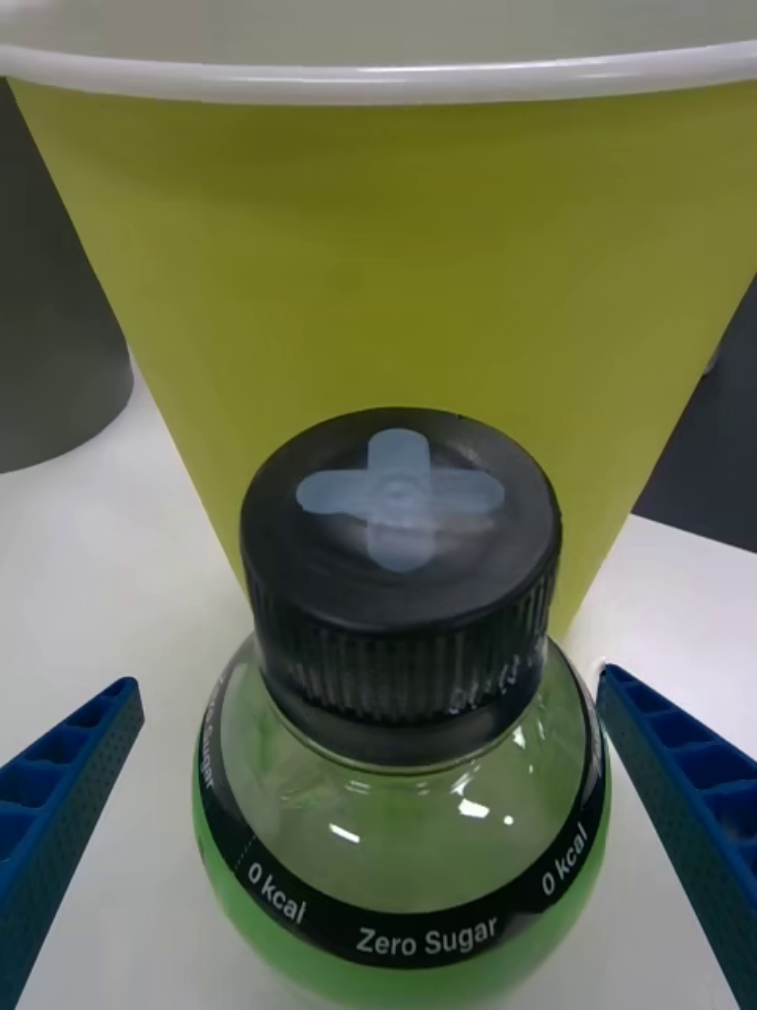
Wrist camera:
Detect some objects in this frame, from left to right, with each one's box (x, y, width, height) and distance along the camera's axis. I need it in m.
1. yellow paper cup: [0, 0, 757, 631]; 0.100 m
2. dark gray cylinder: [0, 79, 134, 393]; 0.363 m

